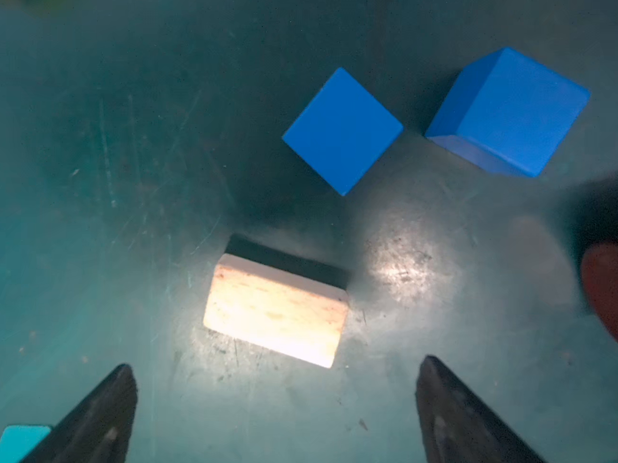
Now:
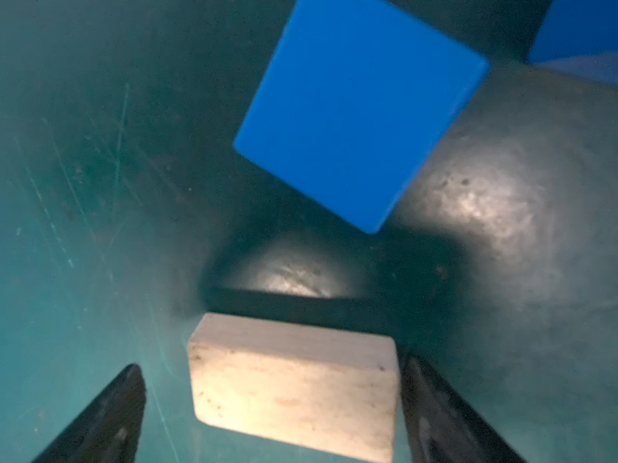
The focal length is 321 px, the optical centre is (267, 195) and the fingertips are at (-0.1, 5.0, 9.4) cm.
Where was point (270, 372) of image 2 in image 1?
[269, 292]
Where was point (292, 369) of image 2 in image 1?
[285, 292]
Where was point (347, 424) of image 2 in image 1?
[310, 335]
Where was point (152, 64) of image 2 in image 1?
[220, 83]
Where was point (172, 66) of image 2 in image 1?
[234, 88]
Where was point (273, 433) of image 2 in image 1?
[257, 338]
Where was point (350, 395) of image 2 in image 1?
[317, 314]
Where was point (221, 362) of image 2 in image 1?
[237, 281]
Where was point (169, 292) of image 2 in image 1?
[189, 236]
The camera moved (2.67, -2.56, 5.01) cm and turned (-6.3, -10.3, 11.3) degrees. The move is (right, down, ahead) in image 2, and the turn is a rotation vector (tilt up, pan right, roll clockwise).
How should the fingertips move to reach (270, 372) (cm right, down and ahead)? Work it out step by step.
Match in image 1: (269, 292)
Lens distortion: small
With the camera's turn undone = (269, 292) rotated by (6.3, 10.3, -11.3) degrees = (342, 248)
Disparity in y = 248 − 372 = -124 px
Pixels from centre = 248 − 195 = 53 px
Depth = (focal length × move down − pixels from centre × move ahead) ÷ disparity = (321 × (-2.56) − 53 × 5.01) ÷ (-124) = (-821.76 − 265.53) ÷ (-124) = -1087.29 ÷ (-124) = 8.8 cm
Right of the camera ≈ 0.1 cm
Down from the camera ≈ 4.5 cm
From the fingertips = (right, down, depth) − fingertips = (0.1, 4.5, 8.8) − (-0.1, 5.0, 9.4) = (0.2, -0.5, -0.6) cm
Would the fingertips close on that exact spot? yes
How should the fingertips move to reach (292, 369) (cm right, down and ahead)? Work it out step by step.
Match in image 1: (285, 292)
Lens distortion: small
With the camera's turn undone = (285, 292) rotated by (6.3, 10.3, -11.3) degrees = (358, 246)
Disparity in y = 246 − 369 = -123 px
Pixels from centre = 246 − 195 = 51 px
Depth = (focal length × move down − pixels from centre × move ahead) ÷ disparity = (321 × (-2.56) − 51 × 5.01) ÷ (-123) = (-821.76 − 255.51) ÷ (-123) = -1077.27 ÷ (-123) = 8.8 cm
Right of the camera ≈ 0.7 cm
Down from the camera ≈ 4.5 cm
From the fingertips = (right, down, depth) − fingertips = (0.7, 4.5, 8.8) − (-0.1, 5.0, 9.4) = (0.8, -0.5, -0.6) cm
Would the fingertips close on that exact spot? yes
